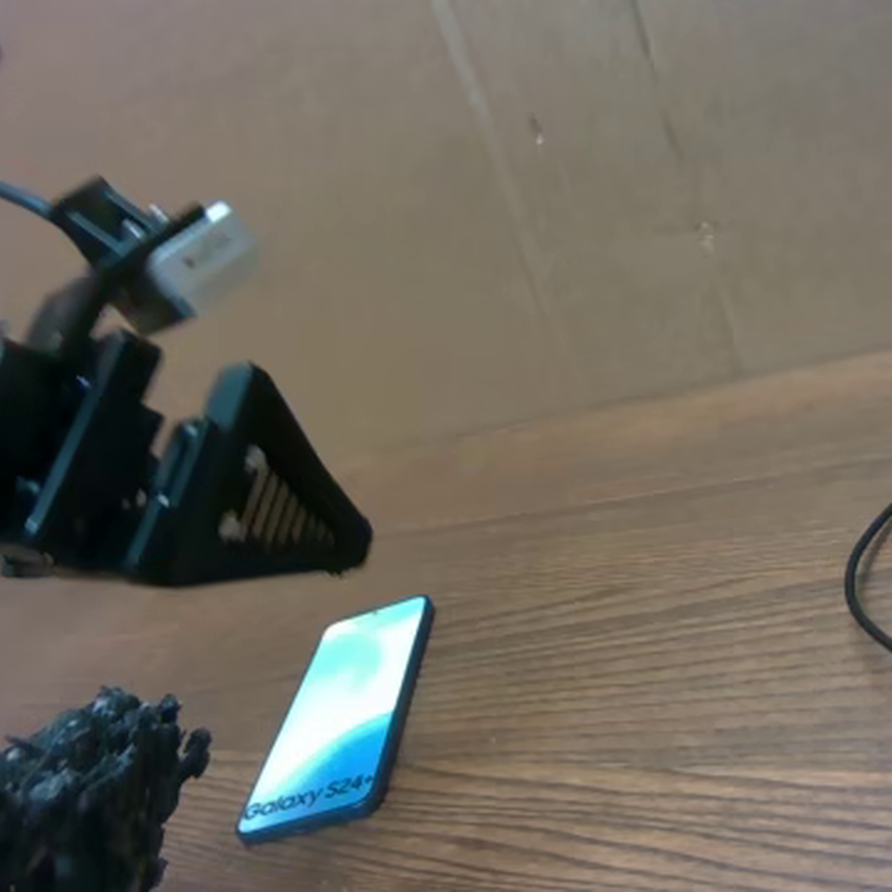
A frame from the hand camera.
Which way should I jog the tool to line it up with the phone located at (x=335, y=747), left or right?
Left for the phone located at (x=335, y=747).
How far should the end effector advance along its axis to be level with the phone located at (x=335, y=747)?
23.2 centimeters from the fingertips.
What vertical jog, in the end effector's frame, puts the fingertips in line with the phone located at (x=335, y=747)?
The gripper should go 23.7 centimeters down.
